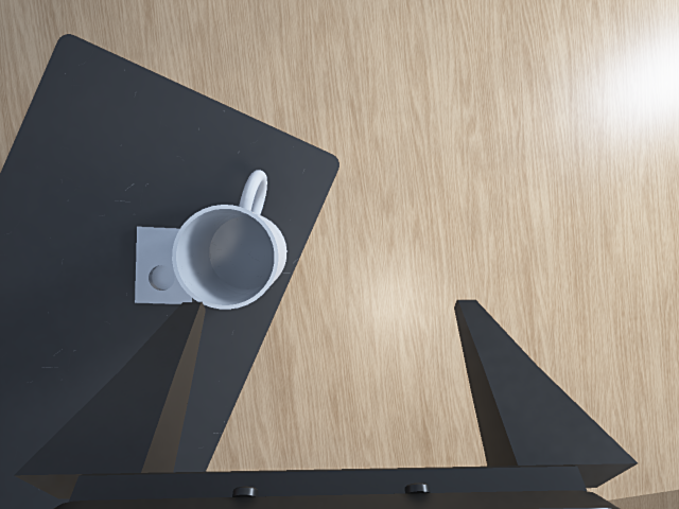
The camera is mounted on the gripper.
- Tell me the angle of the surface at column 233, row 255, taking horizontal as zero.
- approx. 0 deg
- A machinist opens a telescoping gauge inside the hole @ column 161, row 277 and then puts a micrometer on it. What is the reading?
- approx. 25 millimeters
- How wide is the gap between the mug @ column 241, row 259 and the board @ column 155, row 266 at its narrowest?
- approx. 11 millimeters
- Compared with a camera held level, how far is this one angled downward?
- approx. 85 deg
